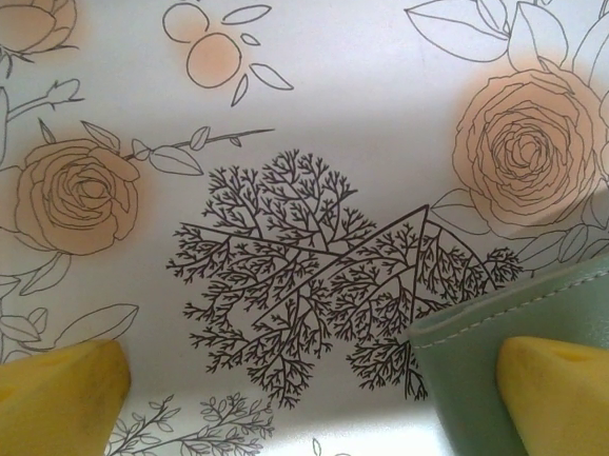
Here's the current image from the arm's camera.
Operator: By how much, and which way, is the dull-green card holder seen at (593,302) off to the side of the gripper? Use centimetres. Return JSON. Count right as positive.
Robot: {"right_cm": 6.0}
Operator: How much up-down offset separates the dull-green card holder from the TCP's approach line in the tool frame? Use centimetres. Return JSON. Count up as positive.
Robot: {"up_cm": 1.2}
